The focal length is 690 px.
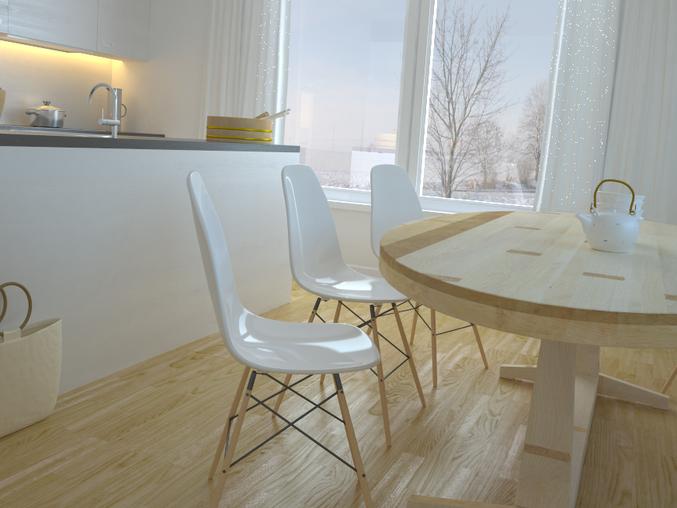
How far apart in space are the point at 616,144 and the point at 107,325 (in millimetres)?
3180

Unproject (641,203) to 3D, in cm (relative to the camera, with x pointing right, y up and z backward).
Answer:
(99, 17, -224)

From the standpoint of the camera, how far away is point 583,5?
4.20 m

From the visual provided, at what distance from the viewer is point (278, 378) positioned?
2893mm

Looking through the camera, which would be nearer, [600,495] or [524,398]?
[600,495]

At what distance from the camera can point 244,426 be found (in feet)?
7.89

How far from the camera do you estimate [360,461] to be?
170 cm

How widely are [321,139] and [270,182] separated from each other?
153 cm

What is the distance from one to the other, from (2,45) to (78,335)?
3189mm

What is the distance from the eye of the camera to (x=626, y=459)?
2.36 m

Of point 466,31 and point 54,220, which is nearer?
point 54,220

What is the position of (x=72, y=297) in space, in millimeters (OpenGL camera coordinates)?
(-984, -161, -2552)

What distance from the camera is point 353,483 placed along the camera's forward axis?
6.80 feet

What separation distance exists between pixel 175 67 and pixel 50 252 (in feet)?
11.5

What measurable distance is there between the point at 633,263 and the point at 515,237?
0.45m

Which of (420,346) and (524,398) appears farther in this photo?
(420,346)

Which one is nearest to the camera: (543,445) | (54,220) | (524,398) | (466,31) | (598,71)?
(543,445)

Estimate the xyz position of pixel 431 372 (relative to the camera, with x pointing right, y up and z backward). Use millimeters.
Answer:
(413, -524, -3103)

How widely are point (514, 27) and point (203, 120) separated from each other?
2467 millimetres

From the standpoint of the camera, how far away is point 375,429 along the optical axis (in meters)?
2.46

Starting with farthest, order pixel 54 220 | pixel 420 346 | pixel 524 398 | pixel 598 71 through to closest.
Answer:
pixel 598 71
pixel 420 346
pixel 524 398
pixel 54 220

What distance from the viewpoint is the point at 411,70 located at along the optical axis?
15.9 feet

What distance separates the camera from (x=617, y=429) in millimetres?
2613
